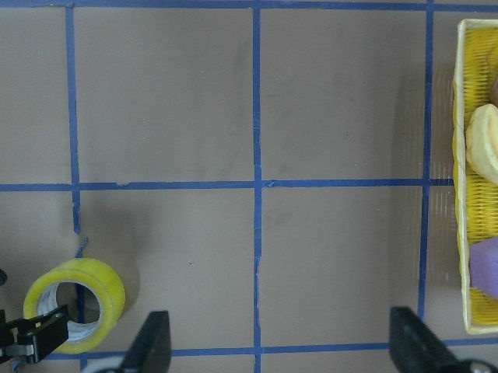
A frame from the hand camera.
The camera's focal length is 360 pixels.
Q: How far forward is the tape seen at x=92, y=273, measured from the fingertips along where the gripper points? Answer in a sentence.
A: In the gripper's forward direction, the gap from the tips to the tape seen at x=92, y=273 measures 0.279 metres.
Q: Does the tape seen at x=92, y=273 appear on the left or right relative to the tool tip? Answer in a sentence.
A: The side of the gripper that the tape seen at x=92, y=273 is on is the left.
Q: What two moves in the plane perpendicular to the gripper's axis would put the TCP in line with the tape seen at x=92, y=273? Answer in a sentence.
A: To center the tape seen at x=92, y=273 on the tool axis, the gripper moves 0.211 metres to the left and 0.079 metres down.
